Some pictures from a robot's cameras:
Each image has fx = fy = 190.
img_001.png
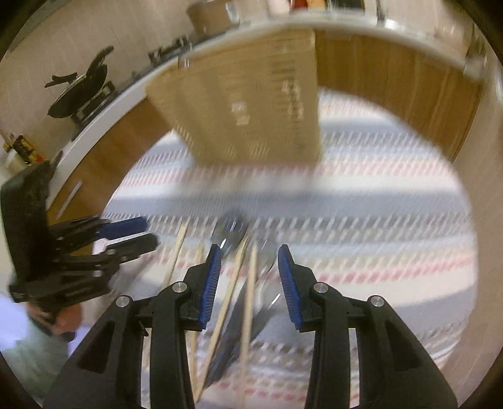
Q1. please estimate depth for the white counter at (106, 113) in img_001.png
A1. Roughly 38.1 cm

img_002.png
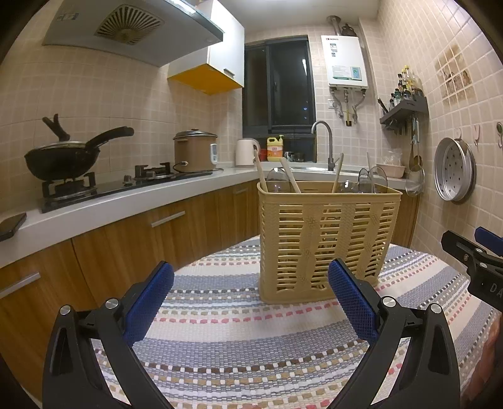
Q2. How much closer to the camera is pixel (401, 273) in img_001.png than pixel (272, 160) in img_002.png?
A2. 160.0 cm

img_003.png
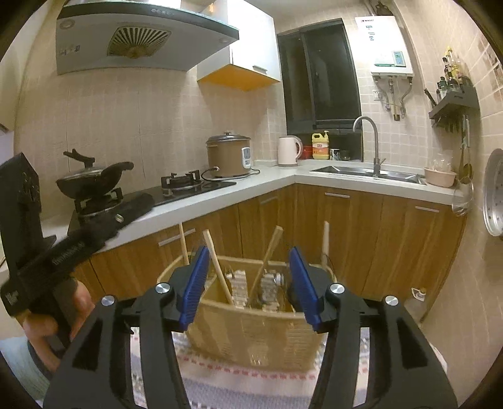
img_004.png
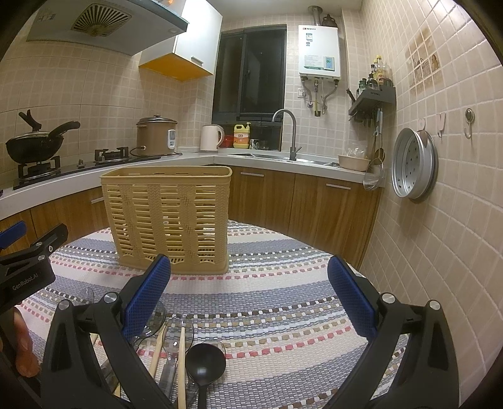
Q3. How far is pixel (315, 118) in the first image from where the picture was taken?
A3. Roughly 17.3 cm

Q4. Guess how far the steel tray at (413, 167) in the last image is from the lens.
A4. Roughly 54.2 cm

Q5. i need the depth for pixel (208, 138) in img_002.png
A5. Roughly 105.5 cm

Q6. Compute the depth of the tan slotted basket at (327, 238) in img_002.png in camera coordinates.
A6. Roughly 20.5 cm

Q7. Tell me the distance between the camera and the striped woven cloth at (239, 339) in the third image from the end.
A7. Roughly 17.9 cm

